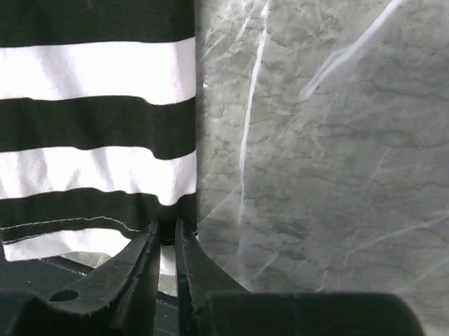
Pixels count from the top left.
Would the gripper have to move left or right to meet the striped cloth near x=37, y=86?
left
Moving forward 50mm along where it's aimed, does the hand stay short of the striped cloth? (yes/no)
no
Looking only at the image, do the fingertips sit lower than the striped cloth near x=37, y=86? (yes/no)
yes
